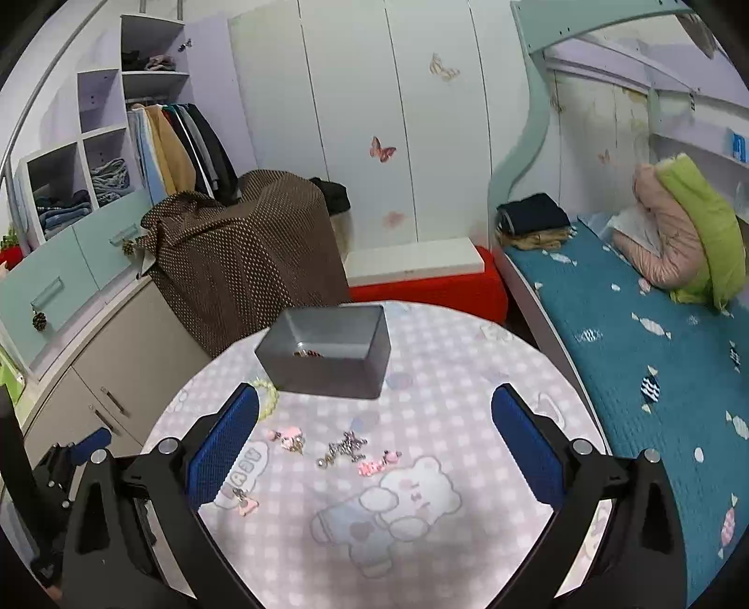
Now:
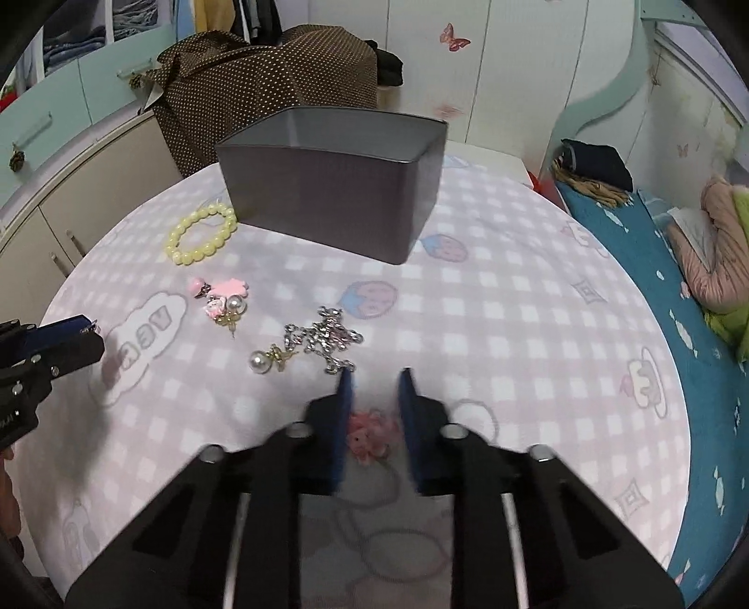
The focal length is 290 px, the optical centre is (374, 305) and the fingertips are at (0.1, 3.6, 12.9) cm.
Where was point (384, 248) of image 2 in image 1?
[366, 393]
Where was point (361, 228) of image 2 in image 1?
[351, 387]
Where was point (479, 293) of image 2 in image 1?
[421, 402]
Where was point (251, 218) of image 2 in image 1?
[285, 387]
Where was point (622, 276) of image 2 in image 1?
[523, 349]
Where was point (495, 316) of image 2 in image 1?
[431, 412]
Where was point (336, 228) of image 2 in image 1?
[338, 388]
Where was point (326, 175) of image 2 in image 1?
[327, 368]
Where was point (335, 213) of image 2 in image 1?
[336, 383]
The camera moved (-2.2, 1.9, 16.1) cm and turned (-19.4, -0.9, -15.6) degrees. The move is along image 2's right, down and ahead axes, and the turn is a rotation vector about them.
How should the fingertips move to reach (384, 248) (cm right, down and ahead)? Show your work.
In image 1: (366, 393)
Lens distortion: too large to triangulate
Depth by eye ≈ 17.0 cm
Right of the camera = (x - centre x) × depth / focal length = (384 - 374) × 17.0 / 290 = 0.6 cm
Down from the camera = (y - centre y) × depth / focal length = (248 - 305) × 17.0 / 290 = -3.3 cm
From the fingertips = (right, down, depth) - fingertips = (0.6, -3.3, 17.0) - (0.1, 3.6, 12.9) = (0.5, -6.9, 4.1) cm
Between the fingers? no
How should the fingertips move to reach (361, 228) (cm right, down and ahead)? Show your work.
In image 1: (351, 387)
Lens distortion: too large to triangulate
Depth by eye ≈ 16.5 cm
Right of the camera = (x - centre x) × depth / focal length = (361 - 374) × 16.5 / 290 = -0.7 cm
Down from the camera = (y - centre y) × depth / focal length = (228 - 305) × 16.5 / 290 = -4.4 cm
From the fingertips = (right, down, depth) - fingertips = (-0.7, -4.4, 16.5) - (0.1, 3.6, 12.9) = (-0.8, -8.0, 3.6) cm
Between the fingers? no
